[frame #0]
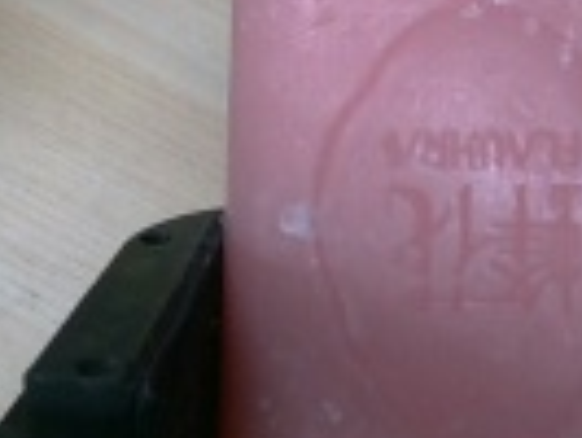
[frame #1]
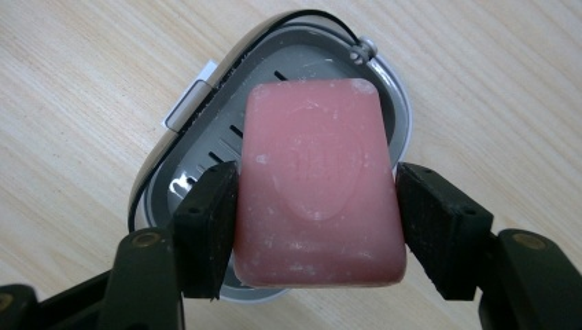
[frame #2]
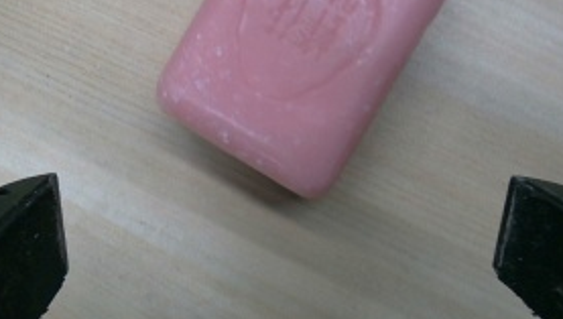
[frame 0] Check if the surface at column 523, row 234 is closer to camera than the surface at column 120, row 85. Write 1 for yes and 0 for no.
1
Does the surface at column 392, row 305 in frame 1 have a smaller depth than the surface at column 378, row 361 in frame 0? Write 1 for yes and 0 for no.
0
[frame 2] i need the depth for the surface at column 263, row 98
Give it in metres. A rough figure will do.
roughly 0.11 metres
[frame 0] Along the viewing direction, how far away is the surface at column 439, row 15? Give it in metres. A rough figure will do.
roughly 0.09 metres
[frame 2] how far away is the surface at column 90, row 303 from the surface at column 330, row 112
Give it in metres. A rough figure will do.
roughly 0.10 metres
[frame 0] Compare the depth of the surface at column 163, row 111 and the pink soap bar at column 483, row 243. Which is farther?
the surface at column 163, row 111
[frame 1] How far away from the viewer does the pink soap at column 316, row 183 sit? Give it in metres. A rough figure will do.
roughly 0.09 metres
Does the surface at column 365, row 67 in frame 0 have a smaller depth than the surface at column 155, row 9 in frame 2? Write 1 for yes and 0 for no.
1
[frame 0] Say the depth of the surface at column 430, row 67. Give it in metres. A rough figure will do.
roughly 0.09 metres
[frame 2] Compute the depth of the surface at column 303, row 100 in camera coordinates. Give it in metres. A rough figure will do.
roughly 0.11 metres
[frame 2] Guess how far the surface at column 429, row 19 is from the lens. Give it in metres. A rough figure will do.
roughly 0.11 metres
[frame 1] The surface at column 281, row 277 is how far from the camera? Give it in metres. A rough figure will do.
roughly 0.08 metres
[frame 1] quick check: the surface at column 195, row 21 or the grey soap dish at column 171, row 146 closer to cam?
the grey soap dish at column 171, row 146
